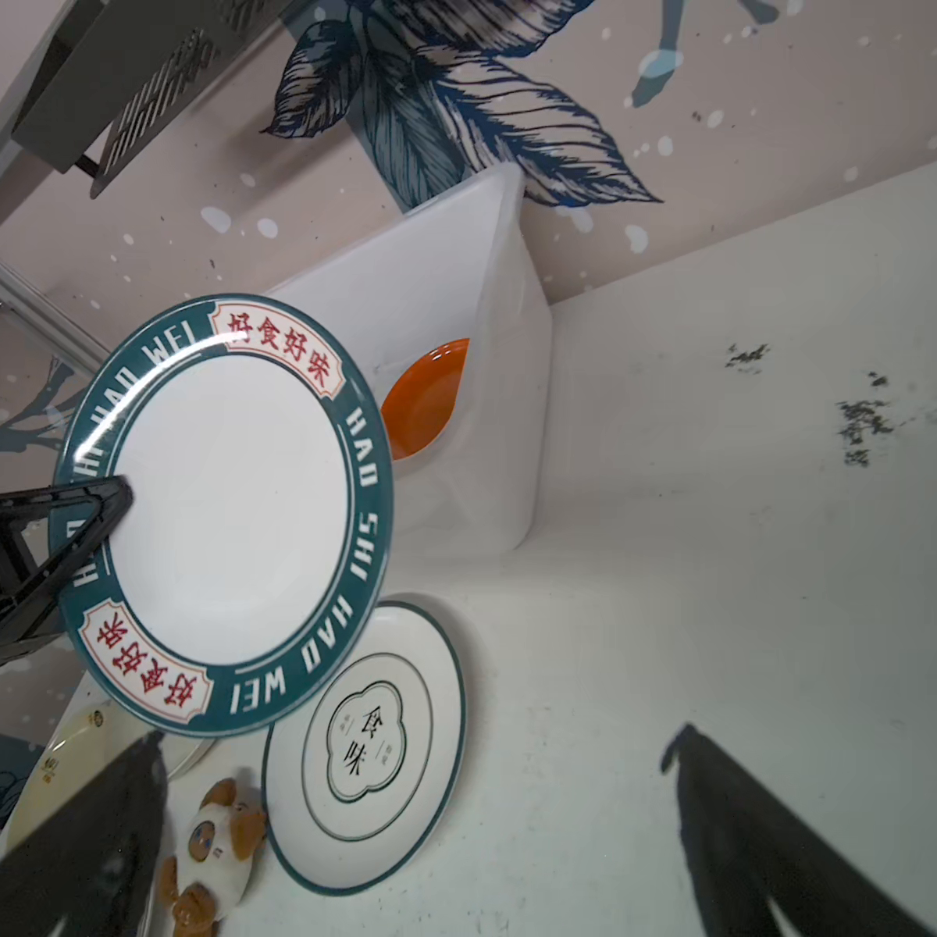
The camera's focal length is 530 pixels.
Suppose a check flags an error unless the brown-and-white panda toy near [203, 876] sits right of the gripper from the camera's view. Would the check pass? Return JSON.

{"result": "no"}

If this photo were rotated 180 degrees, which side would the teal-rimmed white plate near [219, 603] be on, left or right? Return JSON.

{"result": "right"}

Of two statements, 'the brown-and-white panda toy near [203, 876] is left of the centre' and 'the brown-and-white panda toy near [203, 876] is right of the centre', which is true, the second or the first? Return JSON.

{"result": "the first"}

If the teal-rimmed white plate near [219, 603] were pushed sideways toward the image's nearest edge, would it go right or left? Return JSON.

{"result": "left"}

